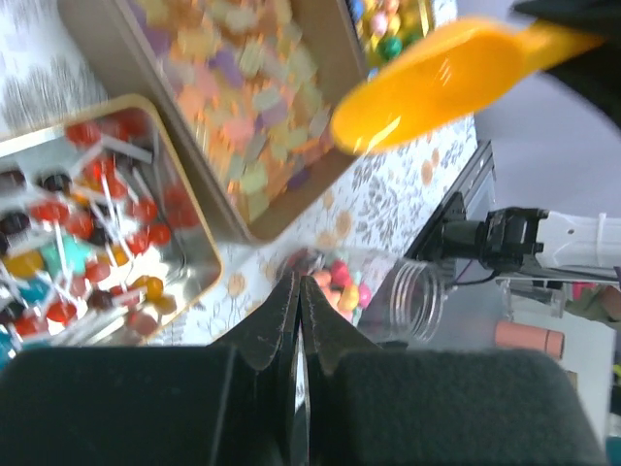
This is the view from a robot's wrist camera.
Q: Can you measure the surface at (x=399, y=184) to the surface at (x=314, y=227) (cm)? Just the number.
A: 18.0
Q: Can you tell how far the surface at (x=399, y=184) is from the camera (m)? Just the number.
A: 0.504
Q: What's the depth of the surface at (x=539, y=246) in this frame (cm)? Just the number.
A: 48.9
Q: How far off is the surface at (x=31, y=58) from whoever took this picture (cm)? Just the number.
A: 19.9
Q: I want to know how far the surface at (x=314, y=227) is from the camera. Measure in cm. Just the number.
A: 38.0
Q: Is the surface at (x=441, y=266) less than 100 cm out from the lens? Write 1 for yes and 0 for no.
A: 1
